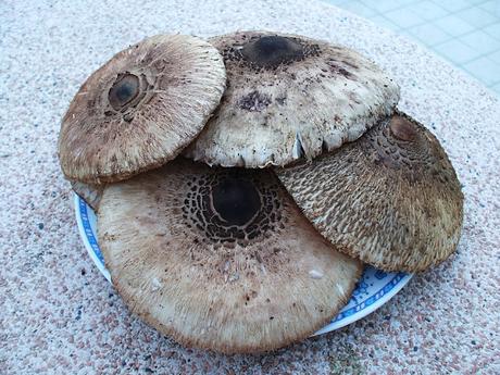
the white plate max extent: 21.1 cm
the mushroom cap at pixel <220, 257> length: 16.8 cm
